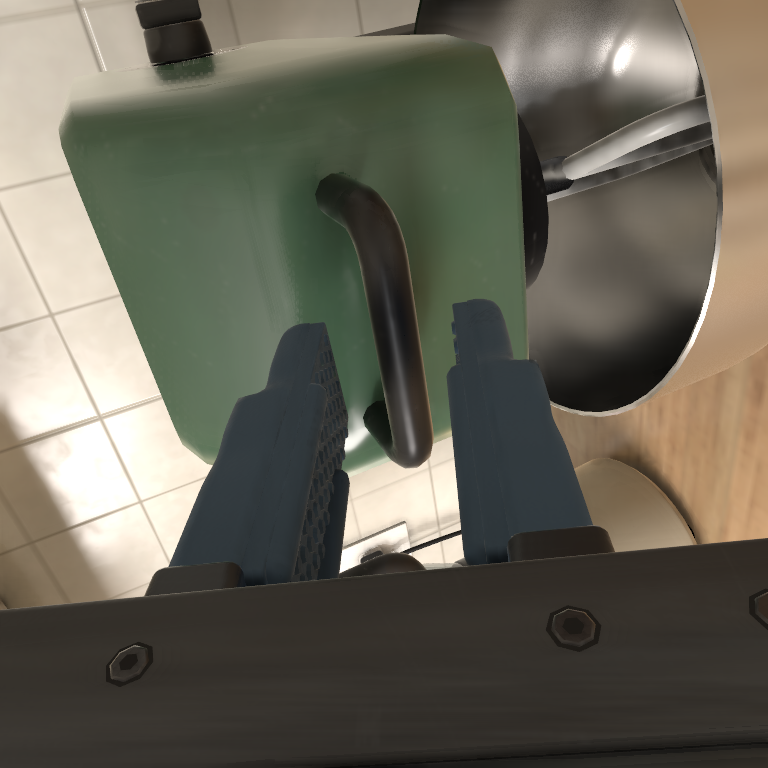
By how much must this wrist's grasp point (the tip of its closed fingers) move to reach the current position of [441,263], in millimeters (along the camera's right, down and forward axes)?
(13, -29, 28)

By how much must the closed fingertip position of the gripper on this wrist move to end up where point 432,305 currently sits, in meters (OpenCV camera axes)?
(0.011, -0.018, 0.033)

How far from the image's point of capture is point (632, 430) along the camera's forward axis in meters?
0.568

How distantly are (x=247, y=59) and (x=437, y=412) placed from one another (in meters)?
0.147

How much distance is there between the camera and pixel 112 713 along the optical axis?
0.059m

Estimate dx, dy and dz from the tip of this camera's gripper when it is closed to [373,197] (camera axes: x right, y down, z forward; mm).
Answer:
(-6, -36, -13)

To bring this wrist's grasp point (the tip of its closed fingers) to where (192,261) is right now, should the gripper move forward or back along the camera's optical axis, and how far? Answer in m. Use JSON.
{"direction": "forward", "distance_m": 0.020}

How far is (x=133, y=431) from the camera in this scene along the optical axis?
62.7 cm

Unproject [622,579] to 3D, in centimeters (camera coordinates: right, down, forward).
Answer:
(2.3, 1.9, 6.2)

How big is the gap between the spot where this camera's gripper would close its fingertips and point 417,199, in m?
0.047

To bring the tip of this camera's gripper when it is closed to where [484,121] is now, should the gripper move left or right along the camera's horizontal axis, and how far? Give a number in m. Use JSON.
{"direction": "right", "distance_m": 0.023}

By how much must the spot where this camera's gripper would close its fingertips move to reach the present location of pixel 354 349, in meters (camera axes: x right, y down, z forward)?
(-0.012, -0.005, 0.029)

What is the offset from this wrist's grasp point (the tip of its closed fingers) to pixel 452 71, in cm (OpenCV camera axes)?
(1.4, -7.5, 1.1)

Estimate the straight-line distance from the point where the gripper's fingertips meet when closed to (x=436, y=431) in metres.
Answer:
0.062

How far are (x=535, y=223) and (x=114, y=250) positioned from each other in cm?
13.5

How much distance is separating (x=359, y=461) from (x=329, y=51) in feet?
0.423

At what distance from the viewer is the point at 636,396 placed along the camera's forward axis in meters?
0.266

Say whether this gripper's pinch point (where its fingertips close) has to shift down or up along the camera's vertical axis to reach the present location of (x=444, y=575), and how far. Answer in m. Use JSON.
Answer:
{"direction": "down", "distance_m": 0.025}

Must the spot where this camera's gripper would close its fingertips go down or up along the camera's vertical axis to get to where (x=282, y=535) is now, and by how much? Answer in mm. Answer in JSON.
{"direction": "down", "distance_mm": 27}

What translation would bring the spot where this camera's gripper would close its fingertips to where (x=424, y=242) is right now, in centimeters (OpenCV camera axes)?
(0.8, -3.4, 2.3)
